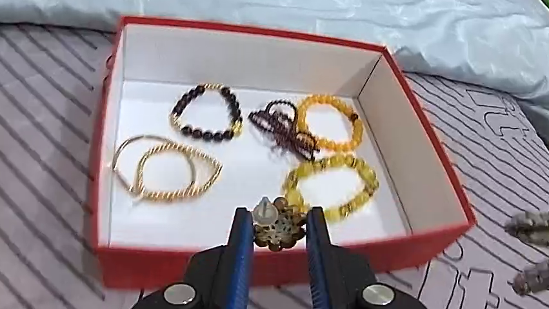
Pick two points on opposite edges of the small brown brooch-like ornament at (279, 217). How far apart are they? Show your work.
Real size ≈ 1.8 cm
Edges: (279, 197), (279, 250)
Size in the image = 250 - 197 = 53 px
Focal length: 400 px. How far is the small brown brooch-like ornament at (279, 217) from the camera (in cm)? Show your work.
Depth = focal length · real size / size in the image = 400 · 1.8 / 53 = 13.6 cm
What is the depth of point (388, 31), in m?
0.426
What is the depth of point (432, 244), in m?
0.238
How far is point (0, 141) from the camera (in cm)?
23.8
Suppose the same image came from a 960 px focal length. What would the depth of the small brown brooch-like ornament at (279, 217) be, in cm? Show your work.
Depth = focal length · real size / size in the image = 960 · 1.8 / 53 = 32.6 cm
